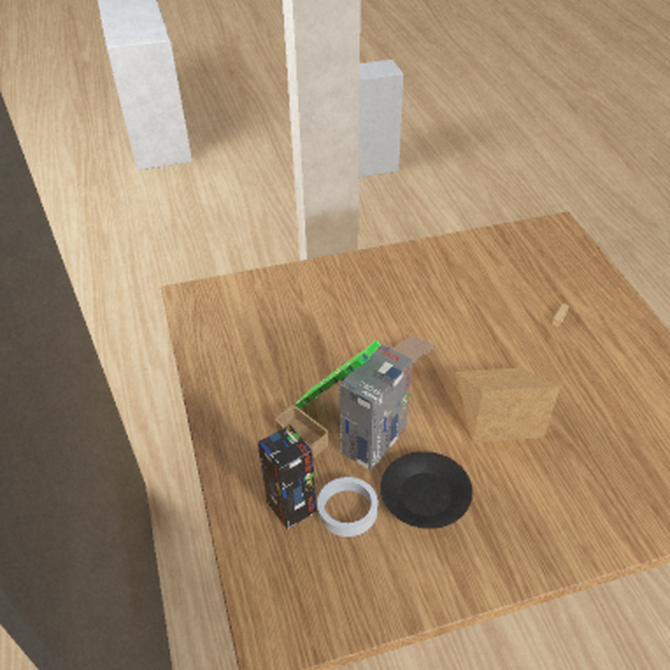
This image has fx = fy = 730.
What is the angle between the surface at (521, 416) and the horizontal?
90°.

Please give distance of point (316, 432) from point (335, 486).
12.4 cm.

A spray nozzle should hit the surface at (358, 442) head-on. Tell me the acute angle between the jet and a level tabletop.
0°.

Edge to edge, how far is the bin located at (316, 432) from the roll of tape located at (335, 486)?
7.1 cm.

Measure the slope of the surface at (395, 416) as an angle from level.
90°.

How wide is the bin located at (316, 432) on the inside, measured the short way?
4.0 cm.

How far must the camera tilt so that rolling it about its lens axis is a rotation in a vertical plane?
44°.

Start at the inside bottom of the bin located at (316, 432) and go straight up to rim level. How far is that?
2.9 cm.

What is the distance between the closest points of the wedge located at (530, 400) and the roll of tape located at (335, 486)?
20.7 cm.

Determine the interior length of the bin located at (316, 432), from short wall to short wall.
8.3 cm.

